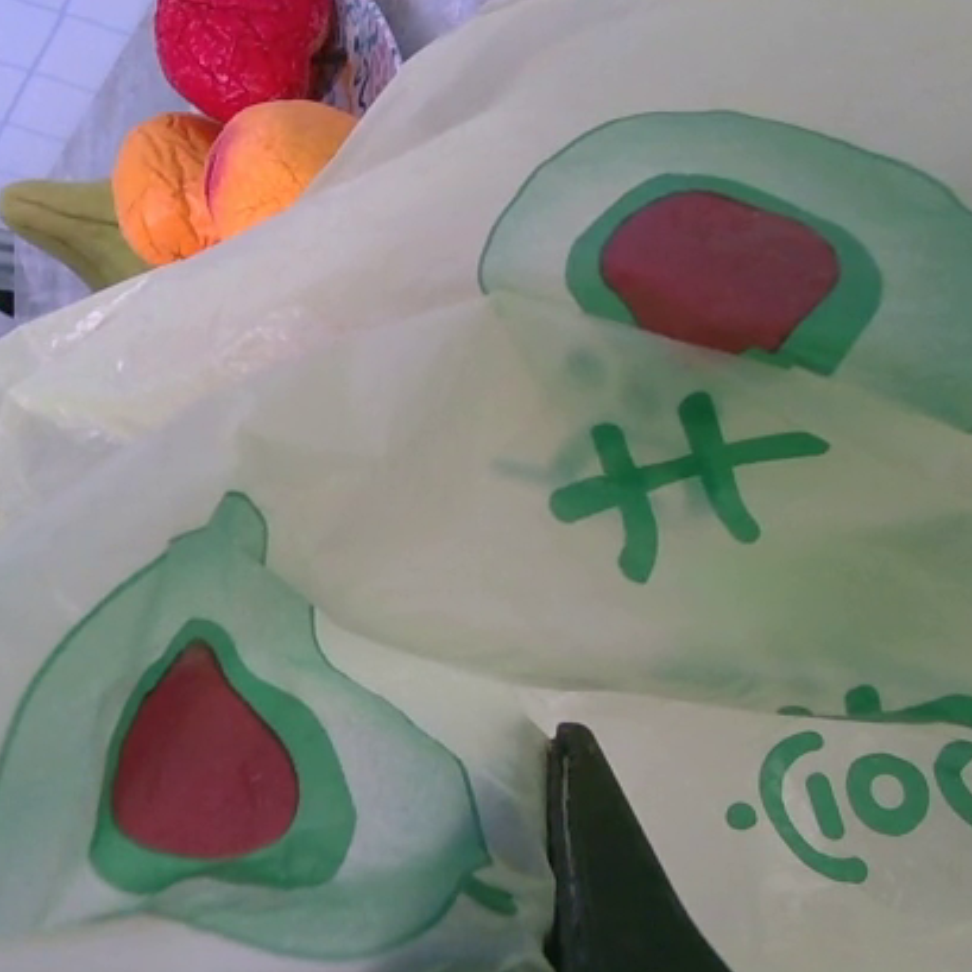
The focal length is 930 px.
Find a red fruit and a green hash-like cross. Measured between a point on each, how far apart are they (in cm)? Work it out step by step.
Red fruit: at (241, 17), depth: about 32.3 cm
Green hash-like cross: at (711, 459), depth: about 17.7 cm
Gap in the image plane: about 20.3 cm
Depth gap = 32.3 - 17.7 = 14.6 cm
Straight-line distance = sqrt(gap in the image plane^2 + depth gap^2) = sqrt(20.3^2 + 14.6^2) = 25.0 cm
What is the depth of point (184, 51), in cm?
33.0
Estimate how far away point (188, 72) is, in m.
0.334
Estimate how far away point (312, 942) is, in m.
0.079
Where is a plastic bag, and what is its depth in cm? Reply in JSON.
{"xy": [768, 326], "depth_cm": 17.9}
